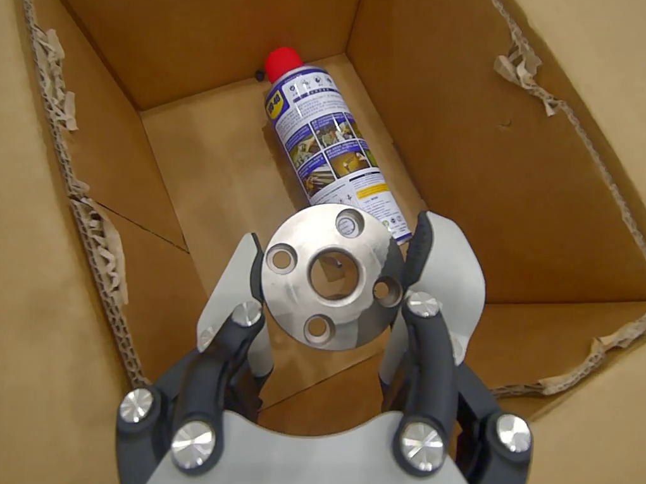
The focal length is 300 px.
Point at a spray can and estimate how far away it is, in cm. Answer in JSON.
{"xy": [333, 153], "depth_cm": 22.1}
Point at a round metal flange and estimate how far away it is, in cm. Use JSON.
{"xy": [326, 277], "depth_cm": 25.7}
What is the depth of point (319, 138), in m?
0.223
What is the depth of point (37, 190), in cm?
10.5
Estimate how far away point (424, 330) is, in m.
0.080
